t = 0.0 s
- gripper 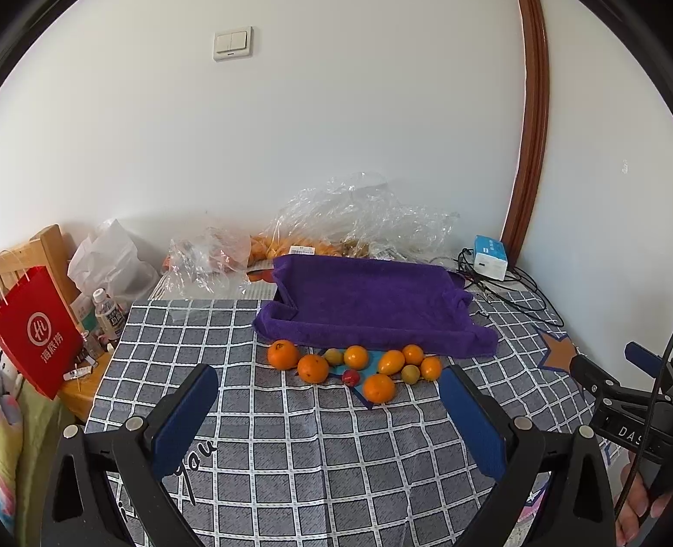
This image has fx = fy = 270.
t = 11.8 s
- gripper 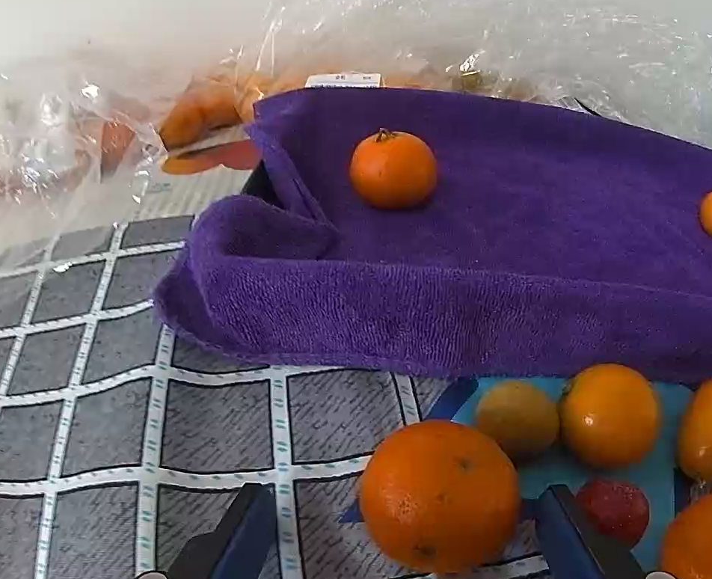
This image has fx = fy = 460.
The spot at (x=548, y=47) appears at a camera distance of 33.5 cm.
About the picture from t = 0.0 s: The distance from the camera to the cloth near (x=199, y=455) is 21.6 cm.
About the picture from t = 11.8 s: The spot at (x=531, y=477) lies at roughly 12.2 cm from the camera.
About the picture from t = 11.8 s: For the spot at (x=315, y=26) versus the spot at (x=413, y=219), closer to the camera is the spot at (x=413, y=219).
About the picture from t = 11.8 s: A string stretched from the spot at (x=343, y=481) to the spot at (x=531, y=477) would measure 5.6 cm.
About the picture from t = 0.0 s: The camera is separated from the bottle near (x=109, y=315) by 39.8 cm.
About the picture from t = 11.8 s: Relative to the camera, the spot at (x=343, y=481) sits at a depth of 12.4 cm.
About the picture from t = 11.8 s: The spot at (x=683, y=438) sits 12.0 cm from the camera.
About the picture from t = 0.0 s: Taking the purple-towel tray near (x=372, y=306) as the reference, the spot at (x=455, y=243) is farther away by 25.8 cm.
